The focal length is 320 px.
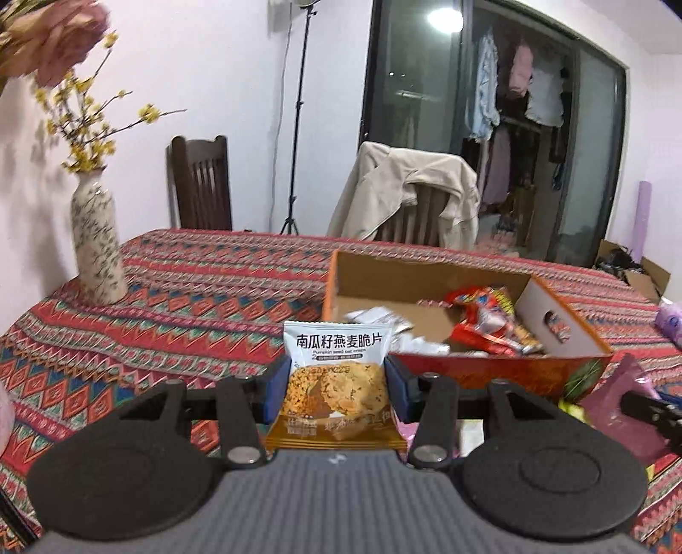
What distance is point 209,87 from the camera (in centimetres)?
85.3

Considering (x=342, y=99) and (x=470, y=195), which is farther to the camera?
(x=342, y=99)

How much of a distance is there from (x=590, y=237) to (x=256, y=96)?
9.459 feet

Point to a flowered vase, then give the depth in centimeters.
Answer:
(96, 247), 33.3 centimeters

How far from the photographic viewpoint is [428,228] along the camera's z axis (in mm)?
1272

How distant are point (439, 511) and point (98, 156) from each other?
476 millimetres

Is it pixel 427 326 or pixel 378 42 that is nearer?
pixel 427 326

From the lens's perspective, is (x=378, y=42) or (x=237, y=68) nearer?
(x=237, y=68)

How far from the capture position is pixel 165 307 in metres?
0.38

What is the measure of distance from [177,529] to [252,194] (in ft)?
5.15

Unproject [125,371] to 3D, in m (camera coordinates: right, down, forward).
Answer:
(-0.217, 0.090, 0.264)

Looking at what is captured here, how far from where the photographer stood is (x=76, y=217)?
12.08 inches

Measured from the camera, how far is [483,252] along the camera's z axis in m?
3.14

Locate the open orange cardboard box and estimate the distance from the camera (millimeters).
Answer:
[503, 367], 248 millimeters

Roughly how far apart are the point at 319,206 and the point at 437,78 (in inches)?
47.83

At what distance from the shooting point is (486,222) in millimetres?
3563

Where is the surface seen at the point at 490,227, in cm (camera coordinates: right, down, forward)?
(188.3, -69.9, 359.7)

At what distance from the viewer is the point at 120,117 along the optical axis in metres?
0.47

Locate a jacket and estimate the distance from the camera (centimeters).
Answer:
(409,196), 120.6 centimeters

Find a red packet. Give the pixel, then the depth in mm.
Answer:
(490, 324), 359 mm

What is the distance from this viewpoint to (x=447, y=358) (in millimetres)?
244
